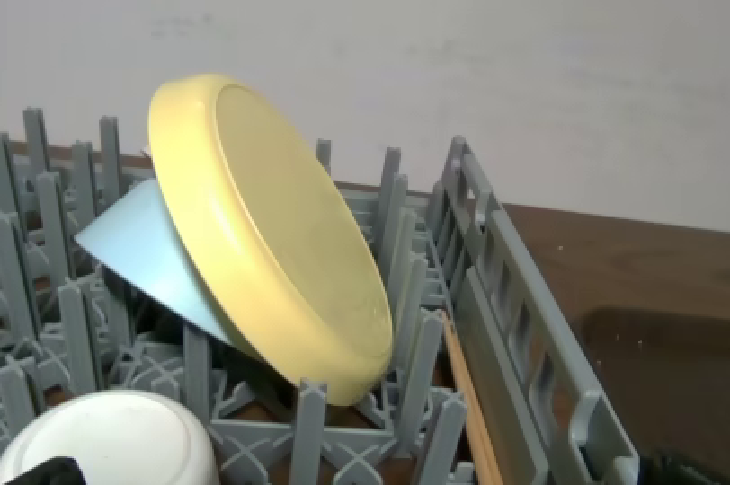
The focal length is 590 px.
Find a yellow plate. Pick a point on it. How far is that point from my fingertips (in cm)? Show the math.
Where the fingertips would meet: pixel (351, 484), depth ~ 9.5 cm
Yellow plate: pixel (263, 216), depth ~ 24.0 cm
Forward = object depth - fingertip depth = 24.0 - 9.5 = 14.5 cm
Right of the fingertips ~ -3.7 cm
Down from the fingertips ~ -5.9 cm
Total distance = sqrt(forward**2 + right**2 + down**2) = sqrt(14.5**2 + (-3.7)**2 + (-5.9)**2) = 16.1 cm
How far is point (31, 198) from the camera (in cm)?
46.8
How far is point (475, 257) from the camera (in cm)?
37.3
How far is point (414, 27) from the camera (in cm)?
53.7
